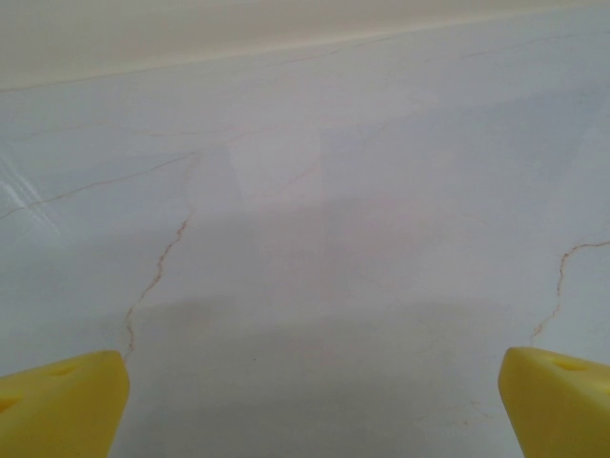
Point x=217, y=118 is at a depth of 12.3 in.
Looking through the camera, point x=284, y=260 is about 8.2 in away.
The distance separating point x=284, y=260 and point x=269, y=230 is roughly 1.0 in.
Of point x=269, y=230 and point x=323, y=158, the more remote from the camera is point x=323, y=158.
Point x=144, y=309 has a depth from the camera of 7.7 in.
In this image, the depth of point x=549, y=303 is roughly 7.0 in.
